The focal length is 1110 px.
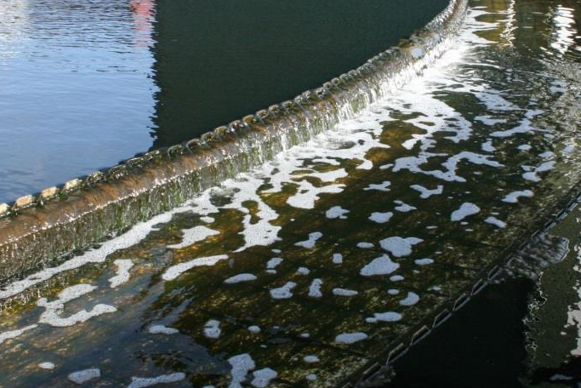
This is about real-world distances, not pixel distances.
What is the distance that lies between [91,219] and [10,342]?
135 cm

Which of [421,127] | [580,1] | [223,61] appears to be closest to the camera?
[421,127]

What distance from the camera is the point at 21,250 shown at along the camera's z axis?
652cm

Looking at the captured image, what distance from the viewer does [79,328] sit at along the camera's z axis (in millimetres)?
5943

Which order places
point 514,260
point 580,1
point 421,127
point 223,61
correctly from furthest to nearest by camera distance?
point 580,1 > point 223,61 > point 421,127 > point 514,260

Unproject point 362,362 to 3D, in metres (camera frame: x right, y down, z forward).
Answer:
(0.36, 0.83, 5.49)

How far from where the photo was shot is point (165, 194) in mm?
7600

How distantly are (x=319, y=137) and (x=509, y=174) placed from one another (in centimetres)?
174

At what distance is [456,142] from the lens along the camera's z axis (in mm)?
9242

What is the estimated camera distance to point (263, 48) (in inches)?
491

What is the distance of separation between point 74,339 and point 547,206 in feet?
11.3

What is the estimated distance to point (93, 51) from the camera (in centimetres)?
1243

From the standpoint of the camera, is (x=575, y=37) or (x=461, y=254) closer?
(x=461, y=254)

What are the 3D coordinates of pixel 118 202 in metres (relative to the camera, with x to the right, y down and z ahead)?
(-1.11, 0.05, 7.18)

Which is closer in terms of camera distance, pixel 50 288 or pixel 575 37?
pixel 50 288

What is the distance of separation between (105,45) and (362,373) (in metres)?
8.19

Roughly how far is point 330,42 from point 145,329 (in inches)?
292

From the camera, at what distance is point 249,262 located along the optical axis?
6805 mm

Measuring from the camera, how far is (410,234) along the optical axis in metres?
7.20

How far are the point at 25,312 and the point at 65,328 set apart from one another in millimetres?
341

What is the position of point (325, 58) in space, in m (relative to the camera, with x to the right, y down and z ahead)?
(0.38, -1.46, 11.89)

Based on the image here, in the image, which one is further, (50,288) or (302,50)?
(302,50)

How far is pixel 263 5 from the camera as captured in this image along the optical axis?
49.7 ft
